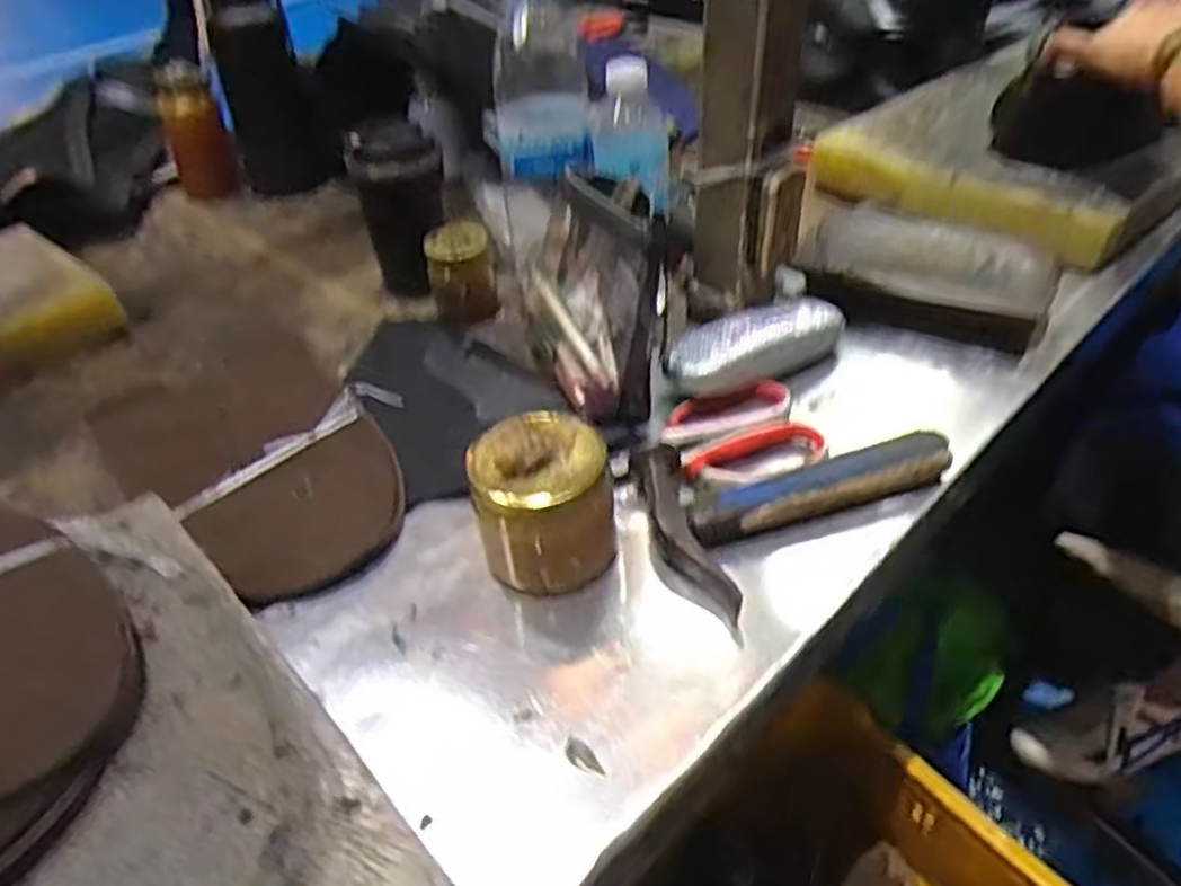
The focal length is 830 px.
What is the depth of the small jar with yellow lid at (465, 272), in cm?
74.8
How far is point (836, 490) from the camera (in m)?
0.524
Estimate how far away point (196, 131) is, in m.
0.900
